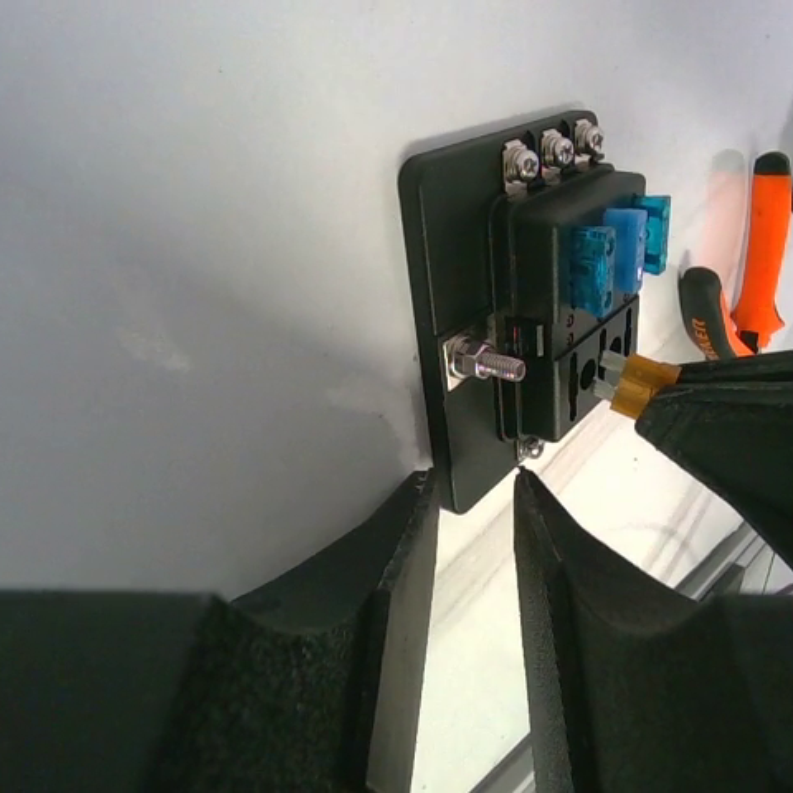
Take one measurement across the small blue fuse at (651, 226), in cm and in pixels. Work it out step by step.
Physical span: about 1.8 cm
Edges: (651, 197), (651, 273)
Span in the image = 273 - 197 = 76 px
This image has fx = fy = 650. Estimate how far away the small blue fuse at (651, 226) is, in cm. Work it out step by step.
Depth = focal length * physical span / span in the image = 650 * 1.8 / 76 = 15.4 cm
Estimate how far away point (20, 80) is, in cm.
7.2
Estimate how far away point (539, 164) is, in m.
0.148
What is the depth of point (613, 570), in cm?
8.7
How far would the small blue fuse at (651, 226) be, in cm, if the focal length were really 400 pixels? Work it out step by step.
Depth = focal length * physical span / span in the image = 400 * 1.8 / 76 = 9.5 cm
